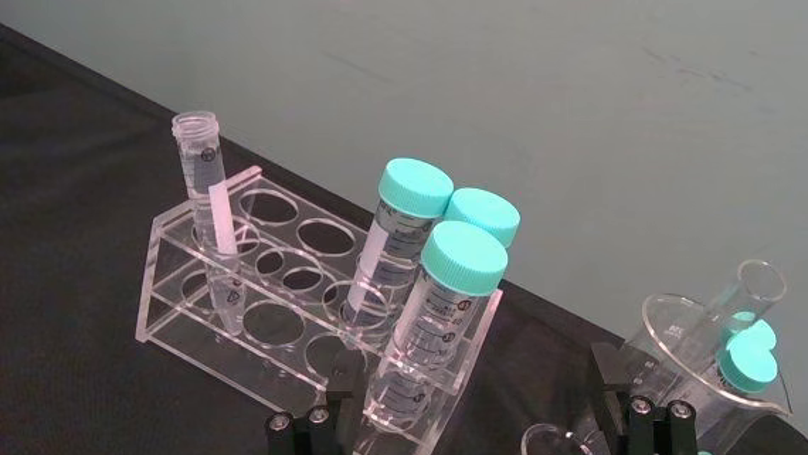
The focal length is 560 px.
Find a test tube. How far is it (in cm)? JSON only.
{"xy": [196, 132], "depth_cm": 22.6}
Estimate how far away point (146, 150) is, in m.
0.413
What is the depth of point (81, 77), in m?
0.459
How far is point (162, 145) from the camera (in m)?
0.424
